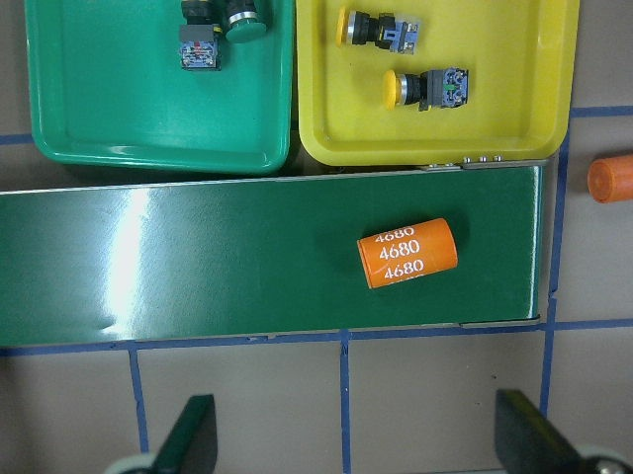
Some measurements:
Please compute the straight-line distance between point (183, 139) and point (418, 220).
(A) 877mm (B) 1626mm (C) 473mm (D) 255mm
(D) 255mm
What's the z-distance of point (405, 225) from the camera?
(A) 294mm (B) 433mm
(B) 433mm
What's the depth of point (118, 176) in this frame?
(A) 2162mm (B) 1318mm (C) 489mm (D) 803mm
(C) 489mm
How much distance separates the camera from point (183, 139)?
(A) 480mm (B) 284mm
(A) 480mm
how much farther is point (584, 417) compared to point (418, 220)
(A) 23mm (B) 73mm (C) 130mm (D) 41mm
(C) 130mm
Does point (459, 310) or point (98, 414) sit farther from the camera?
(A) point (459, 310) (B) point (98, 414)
(B) point (98, 414)
